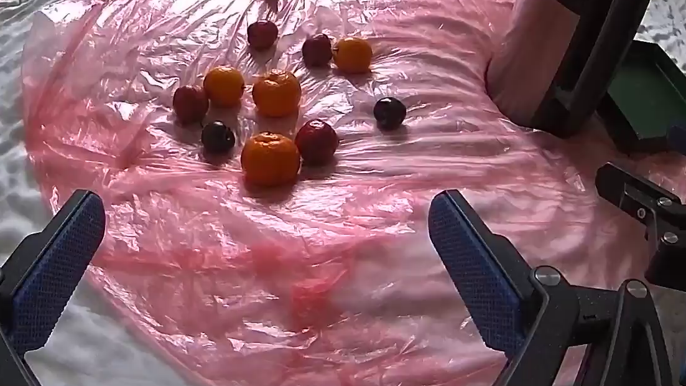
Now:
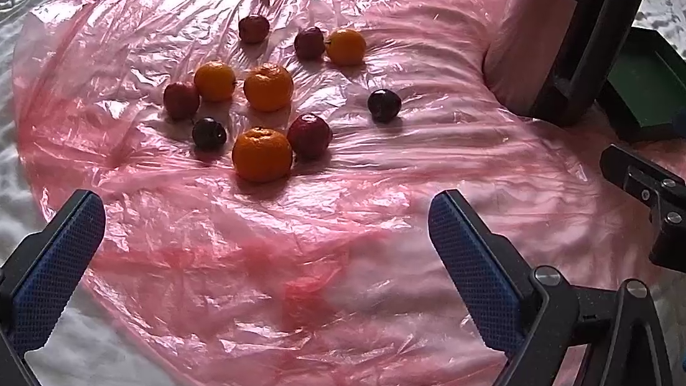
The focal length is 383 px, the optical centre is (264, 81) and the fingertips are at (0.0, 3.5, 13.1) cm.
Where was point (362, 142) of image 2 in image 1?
[367, 149]
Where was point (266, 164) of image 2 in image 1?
[274, 168]
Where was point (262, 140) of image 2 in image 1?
[271, 145]
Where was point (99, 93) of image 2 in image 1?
[108, 94]
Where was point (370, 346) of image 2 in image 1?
[374, 346]
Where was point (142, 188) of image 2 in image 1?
[152, 189]
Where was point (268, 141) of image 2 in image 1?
[277, 146]
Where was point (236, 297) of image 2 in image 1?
[245, 298]
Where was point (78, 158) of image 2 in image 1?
[88, 158]
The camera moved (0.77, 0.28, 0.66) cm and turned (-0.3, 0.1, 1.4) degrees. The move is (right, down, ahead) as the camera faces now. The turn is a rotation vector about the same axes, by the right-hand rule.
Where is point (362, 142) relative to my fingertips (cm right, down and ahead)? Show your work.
Same point in image 1: (367, 149)
Lens distortion: small
With the camera's turn undone = (367, 149) rotated by (0.3, -0.1, -1.4) degrees = (368, 144)
Parallax in x = 368 - 362 = 6 px, too small to triangulate
Depth ≈ 30.0 cm
Right of the camera ≈ 8.0 cm
Down from the camera ≈ 4.9 cm
From the fingertips = (right, down, depth) - fingertips = (8.0, 4.9, 30.0) - (0.0, 3.5, 13.1) = (8.0, 1.4, 16.9) cm
Between the fingers? no
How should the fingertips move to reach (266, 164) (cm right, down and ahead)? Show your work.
Same point in image 1: (274, 168)
Lens distortion: small
With the camera's turn undone = (274, 168) rotated by (0.3, -0.1, -1.4) degrees = (275, 166)
Parallax in x = 275 - 266 = 9 px, too small to triangulate
Depth ≈ 27.6 cm
Right of the camera = (x - centre x) × depth / focal length = (266 - 264) × 27.6 / 383 = 0.1 cm
Down from the camera = (y - centre y) × depth / focal length = (164 - 81) × 27.6 / 383 = 6.0 cm
From the fingertips = (right, down, depth) - fingertips = (0.1, 6.0, 27.6) - (0.0, 3.5, 13.1) = (0.1, 2.5, 14.5) cm
Between the fingers? no
